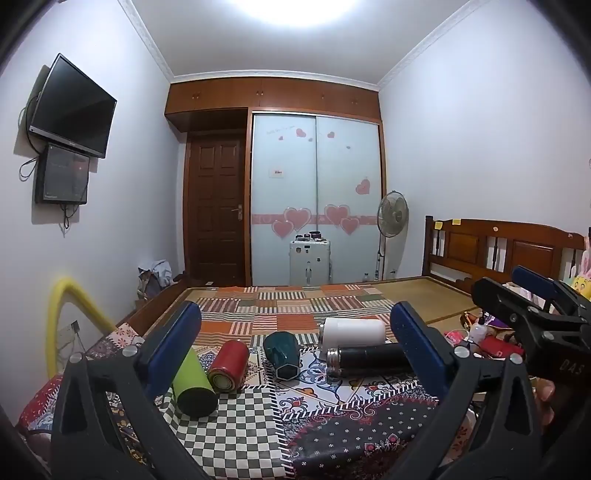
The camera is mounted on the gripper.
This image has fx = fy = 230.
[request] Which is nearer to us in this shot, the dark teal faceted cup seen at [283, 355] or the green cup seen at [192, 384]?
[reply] the green cup
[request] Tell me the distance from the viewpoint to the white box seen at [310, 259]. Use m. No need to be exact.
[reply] 2.0 m
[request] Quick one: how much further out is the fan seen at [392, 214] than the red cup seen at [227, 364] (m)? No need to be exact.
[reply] 1.6 m
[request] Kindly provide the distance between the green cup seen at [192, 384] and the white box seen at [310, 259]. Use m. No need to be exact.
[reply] 1.8 m
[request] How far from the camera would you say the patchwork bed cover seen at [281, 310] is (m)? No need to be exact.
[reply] 1.2 m
